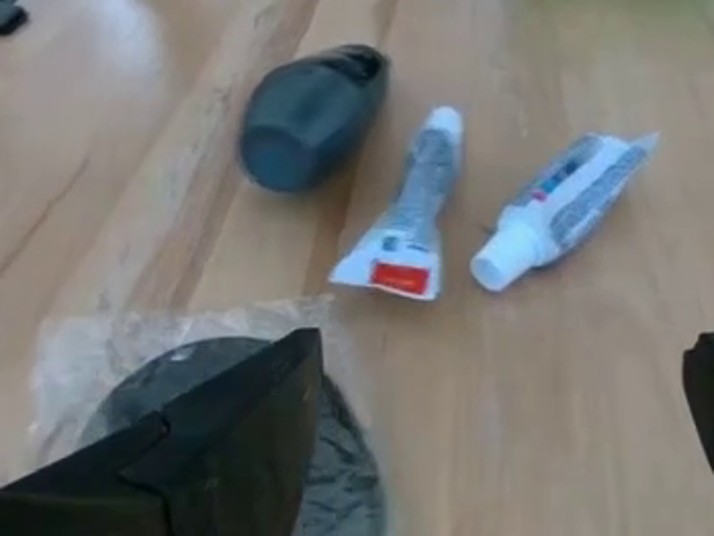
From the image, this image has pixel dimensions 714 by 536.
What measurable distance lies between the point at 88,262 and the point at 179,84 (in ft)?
0.402

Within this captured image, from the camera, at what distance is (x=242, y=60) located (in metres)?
0.350

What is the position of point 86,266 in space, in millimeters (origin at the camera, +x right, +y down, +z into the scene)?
(-96, -1, 251)

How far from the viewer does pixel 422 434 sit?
19.5 centimetres

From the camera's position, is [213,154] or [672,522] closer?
[672,522]

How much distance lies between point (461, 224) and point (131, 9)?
0.260 metres

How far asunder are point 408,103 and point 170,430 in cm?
26.3

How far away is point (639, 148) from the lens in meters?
0.259

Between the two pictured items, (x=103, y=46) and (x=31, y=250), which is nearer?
(x=31, y=250)

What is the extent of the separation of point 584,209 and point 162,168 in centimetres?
17.4

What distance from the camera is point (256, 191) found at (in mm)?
275

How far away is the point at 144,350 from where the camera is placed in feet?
0.721

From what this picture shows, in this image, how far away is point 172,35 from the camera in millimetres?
372

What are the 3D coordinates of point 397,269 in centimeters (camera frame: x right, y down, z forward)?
(1.4, 0.0, 22.1)

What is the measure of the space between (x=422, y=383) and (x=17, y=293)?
14.4 centimetres

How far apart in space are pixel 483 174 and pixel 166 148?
138 mm

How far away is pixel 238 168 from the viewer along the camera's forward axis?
28.7 cm

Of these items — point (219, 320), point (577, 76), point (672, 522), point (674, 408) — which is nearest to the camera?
point (672, 522)

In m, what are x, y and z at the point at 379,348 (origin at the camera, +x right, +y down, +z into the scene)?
(0.008, 0.026, 0.217)

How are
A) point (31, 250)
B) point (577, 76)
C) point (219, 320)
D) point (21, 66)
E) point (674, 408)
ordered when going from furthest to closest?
1. point (21, 66)
2. point (577, 76)
3. point (31, 250)
4. point (219, 320)
5. point (674, 408)

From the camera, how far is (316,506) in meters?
0.177

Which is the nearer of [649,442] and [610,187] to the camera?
[649,442]

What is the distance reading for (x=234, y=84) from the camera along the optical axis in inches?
13.10
